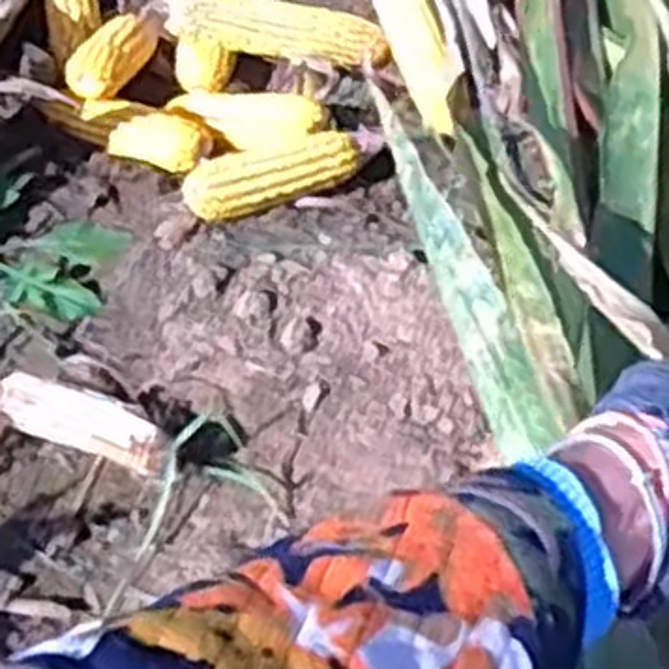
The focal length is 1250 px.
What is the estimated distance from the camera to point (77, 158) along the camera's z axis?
1111 mm

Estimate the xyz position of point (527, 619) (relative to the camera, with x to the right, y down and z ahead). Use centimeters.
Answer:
(5.8, 8.4, 37.9)

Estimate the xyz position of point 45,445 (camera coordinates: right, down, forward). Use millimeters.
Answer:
(-214, 81, 952)

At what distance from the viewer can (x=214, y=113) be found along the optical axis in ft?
3.843

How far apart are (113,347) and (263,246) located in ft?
0.467

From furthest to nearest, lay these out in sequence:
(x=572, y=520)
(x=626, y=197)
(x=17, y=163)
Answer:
(x=17, y=163) → (x=626, y=197) → (x=572, y=520)

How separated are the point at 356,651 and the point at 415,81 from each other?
0.928m

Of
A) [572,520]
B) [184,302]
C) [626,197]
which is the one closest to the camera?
[572,520]

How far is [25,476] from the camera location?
0.941 meters

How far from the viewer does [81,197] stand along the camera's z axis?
1080 mm

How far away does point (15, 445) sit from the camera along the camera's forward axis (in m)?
0.946

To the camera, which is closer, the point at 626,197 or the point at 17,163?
the point at 626,197

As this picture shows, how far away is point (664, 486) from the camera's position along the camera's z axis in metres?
0.436

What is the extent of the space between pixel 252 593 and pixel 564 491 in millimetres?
126

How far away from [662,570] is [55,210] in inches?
29.24

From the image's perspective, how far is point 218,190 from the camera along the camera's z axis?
1033 mm

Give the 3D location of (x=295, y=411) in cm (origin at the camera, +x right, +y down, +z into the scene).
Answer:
(-2.9, 5.6, 94.2)

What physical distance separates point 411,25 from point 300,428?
1.522 feet

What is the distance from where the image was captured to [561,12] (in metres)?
1.070

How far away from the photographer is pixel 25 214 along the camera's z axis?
106.2cm

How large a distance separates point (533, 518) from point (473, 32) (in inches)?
33.98

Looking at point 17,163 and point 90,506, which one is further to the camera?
point 17,163

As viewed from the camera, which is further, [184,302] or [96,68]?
[96,68]
